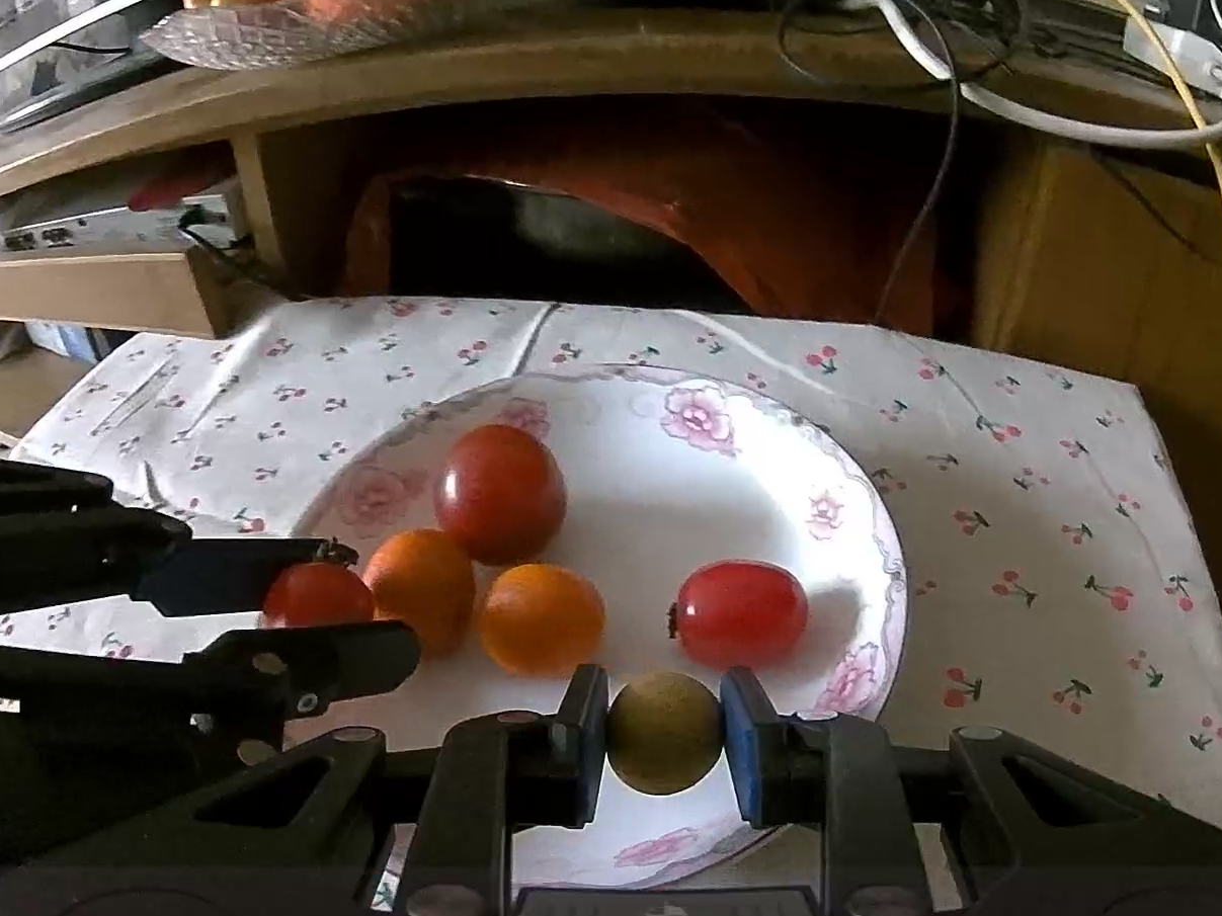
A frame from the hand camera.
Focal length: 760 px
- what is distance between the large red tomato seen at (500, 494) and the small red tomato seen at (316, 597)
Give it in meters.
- Close to 0.067 meters.
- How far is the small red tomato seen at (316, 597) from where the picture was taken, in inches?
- 6.4 inches.
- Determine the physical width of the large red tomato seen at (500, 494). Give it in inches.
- I'd estimate 1.5 inches.
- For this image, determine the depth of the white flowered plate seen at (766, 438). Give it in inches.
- Close to 9.6 inches.
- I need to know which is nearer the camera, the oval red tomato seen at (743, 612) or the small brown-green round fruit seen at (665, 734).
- I'd say the small brown-green round fruit.
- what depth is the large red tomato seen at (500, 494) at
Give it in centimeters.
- Maybe 21.4 centimeters.
